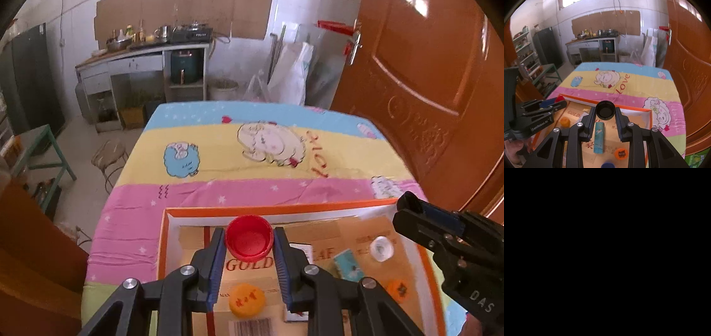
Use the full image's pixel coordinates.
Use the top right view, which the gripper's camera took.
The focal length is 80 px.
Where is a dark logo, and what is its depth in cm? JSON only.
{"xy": [621, 154], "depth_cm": 12.4}
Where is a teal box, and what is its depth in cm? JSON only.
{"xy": [599, 137], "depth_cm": 15.8}
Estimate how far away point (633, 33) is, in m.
1.461
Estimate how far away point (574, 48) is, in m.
1.601
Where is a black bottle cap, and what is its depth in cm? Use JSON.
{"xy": [605, 111], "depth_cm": 11.6}
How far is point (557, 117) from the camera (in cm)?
21.4
